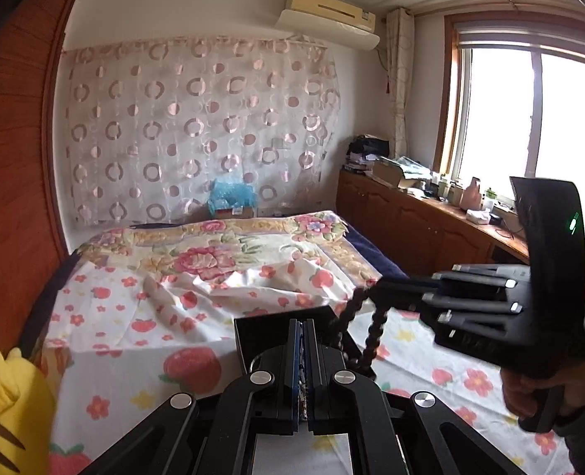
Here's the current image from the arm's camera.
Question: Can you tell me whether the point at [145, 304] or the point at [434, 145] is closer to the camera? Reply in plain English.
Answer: Comparing the point at [145, 304] and the point at [434, 145], the smaller distance from the camera belongs to the point at [145, 304].

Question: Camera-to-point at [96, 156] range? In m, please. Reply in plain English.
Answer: The range from the camera to the point at [96, 156] is 1.46 meters.

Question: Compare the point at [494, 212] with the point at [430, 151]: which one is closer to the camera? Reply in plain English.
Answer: The nearer to the camera, of the point at [494, 212] and the point at [430, 151], is the point at [494, 212].

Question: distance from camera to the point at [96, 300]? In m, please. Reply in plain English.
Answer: The distance from the camera to the point at [96, 300] is 0.65 meters.

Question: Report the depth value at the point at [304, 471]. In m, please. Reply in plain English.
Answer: In this image, the depth of the point at [304, 471] is roughly 0.17 meters.

